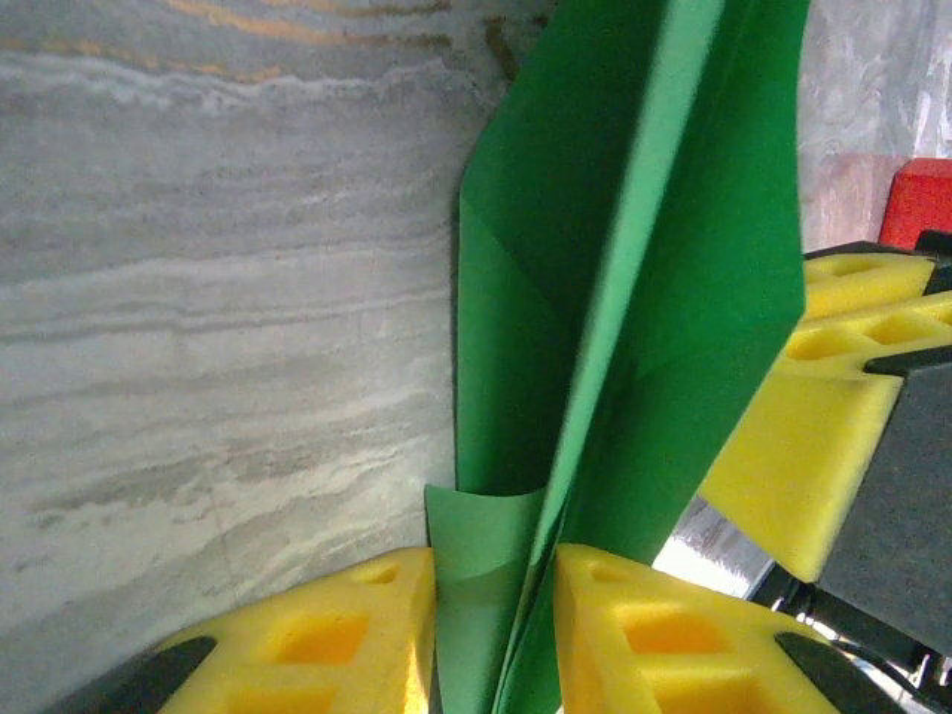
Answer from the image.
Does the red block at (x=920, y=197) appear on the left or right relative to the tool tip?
Right
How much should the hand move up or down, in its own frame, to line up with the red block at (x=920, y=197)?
Up 28 millimeters
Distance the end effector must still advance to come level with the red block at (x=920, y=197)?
179 millimeters
